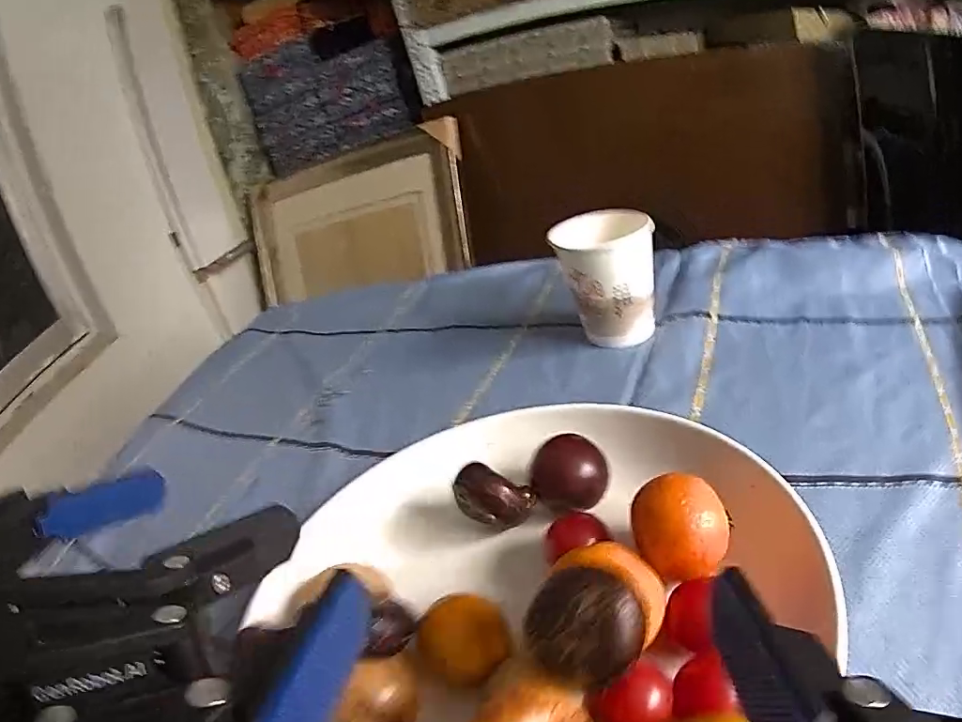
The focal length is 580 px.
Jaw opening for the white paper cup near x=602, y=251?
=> 62 millimetres.
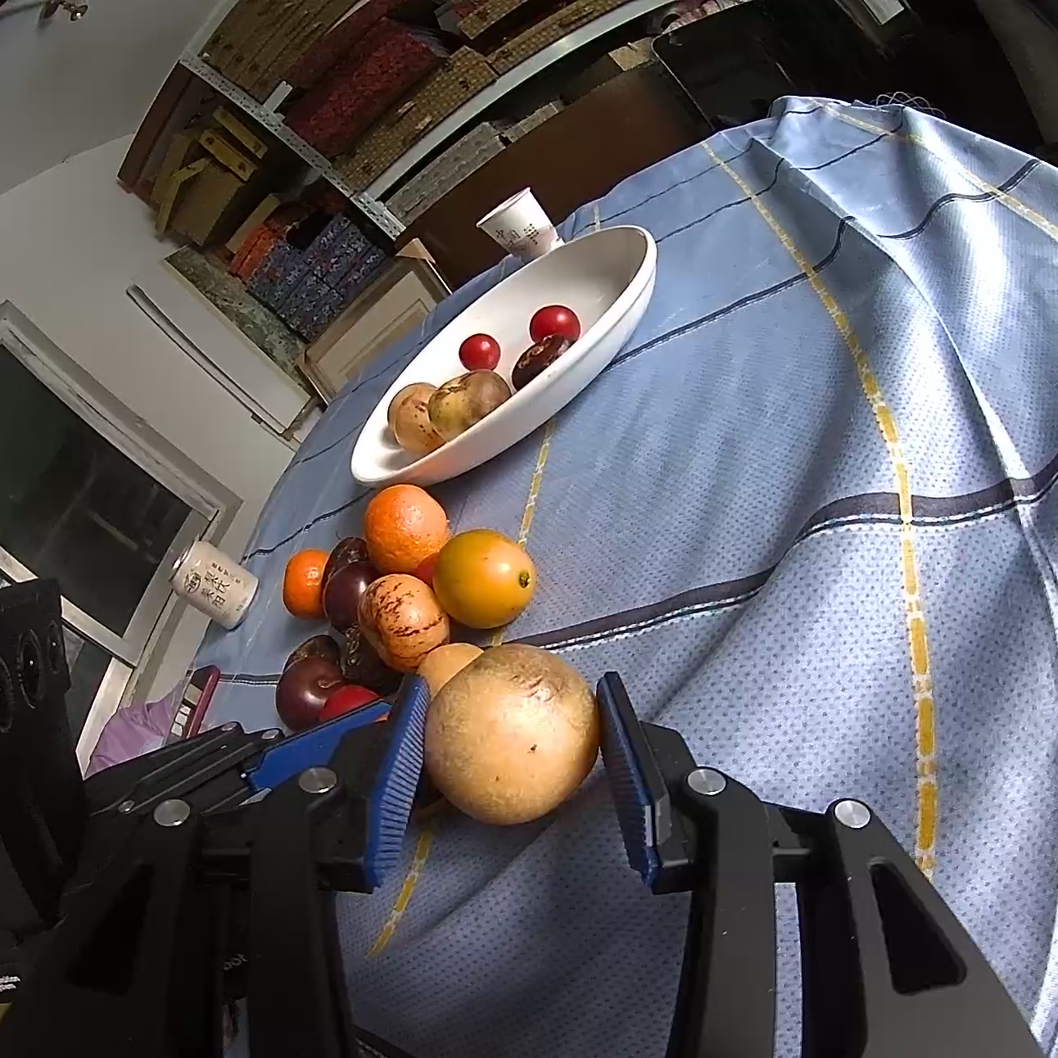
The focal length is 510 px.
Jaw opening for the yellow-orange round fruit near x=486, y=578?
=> 38 millimetres.
